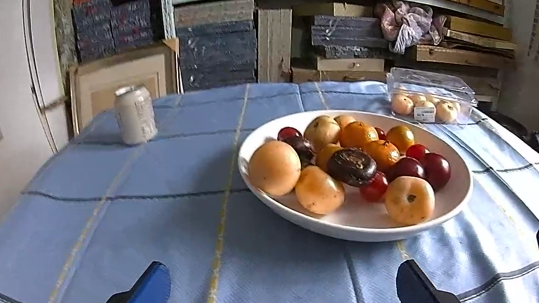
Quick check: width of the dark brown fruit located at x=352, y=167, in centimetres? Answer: 4.3 centimetres.
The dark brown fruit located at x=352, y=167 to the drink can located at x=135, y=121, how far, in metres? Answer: 0.344 metres.
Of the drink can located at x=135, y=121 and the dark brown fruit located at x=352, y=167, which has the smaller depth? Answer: The dark brown fruit.
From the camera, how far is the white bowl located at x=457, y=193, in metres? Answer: 0.246 metres.
